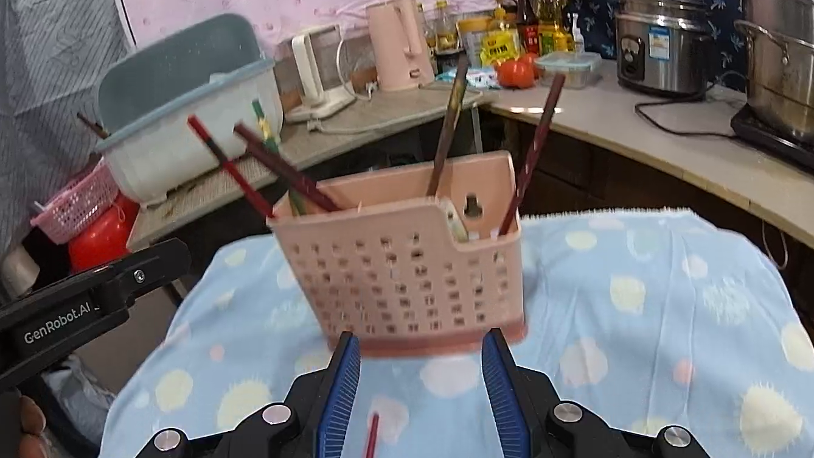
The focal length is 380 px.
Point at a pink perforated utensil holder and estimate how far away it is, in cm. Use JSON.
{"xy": [382, 270], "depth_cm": 27.7}
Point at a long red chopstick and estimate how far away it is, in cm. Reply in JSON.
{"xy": [541, 132], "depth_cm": 26.1}
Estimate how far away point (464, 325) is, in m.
0.306
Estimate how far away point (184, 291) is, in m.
0.667
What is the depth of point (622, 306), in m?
0.301
